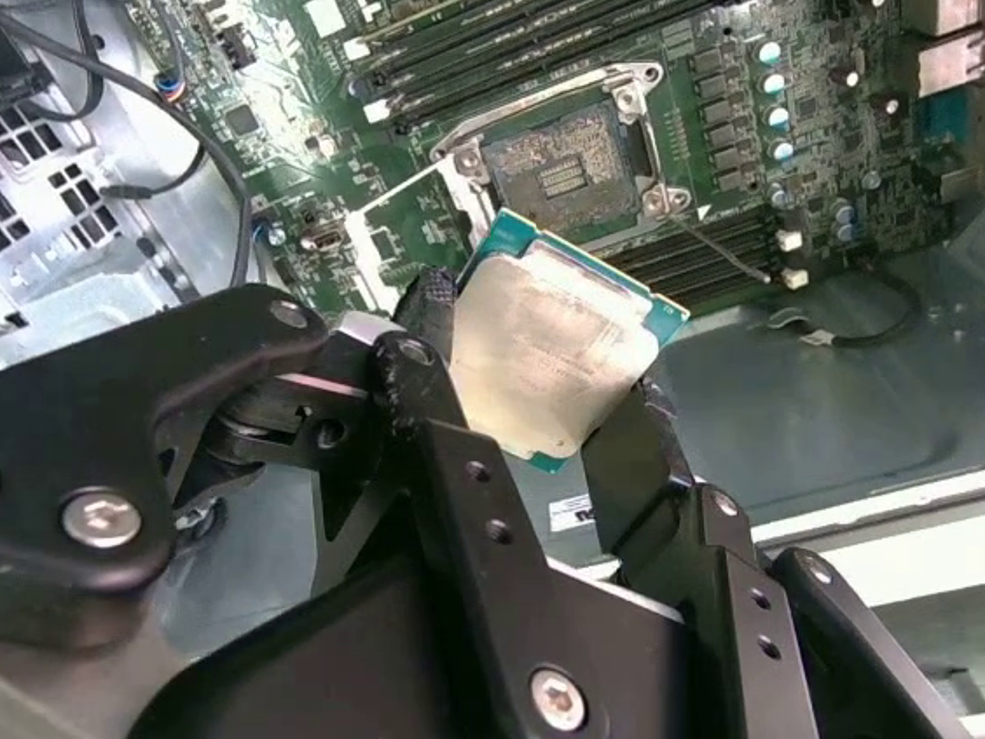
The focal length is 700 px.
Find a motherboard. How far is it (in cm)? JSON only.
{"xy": [722, 138], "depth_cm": 29.2}
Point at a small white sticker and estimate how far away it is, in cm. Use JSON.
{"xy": [573, 511], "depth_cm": 27.6}
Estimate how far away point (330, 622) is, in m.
0.066
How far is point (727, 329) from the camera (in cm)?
33.9
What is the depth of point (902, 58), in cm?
26.7
